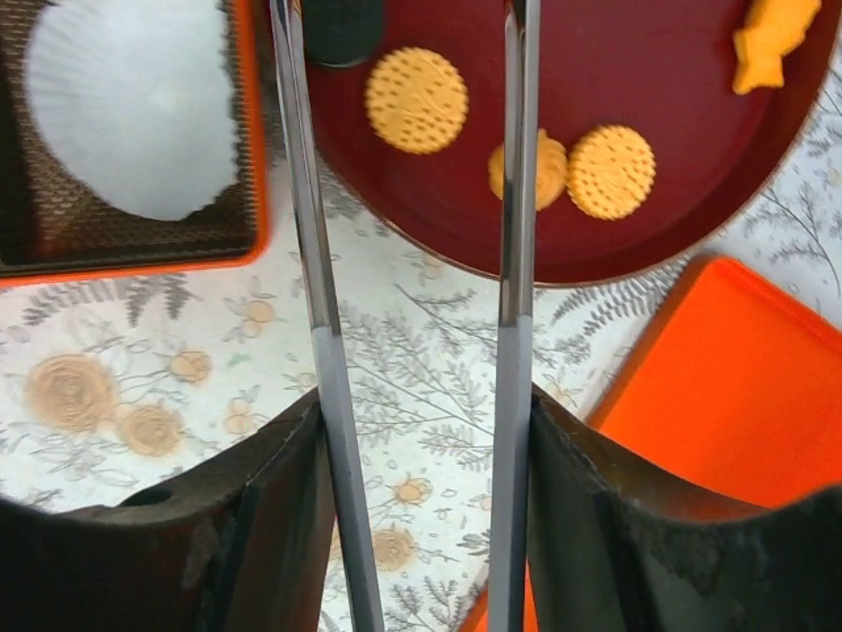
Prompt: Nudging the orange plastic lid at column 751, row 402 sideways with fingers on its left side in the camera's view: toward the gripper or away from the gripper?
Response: Away from the gripper

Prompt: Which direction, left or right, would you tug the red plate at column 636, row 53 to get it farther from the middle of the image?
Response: Right

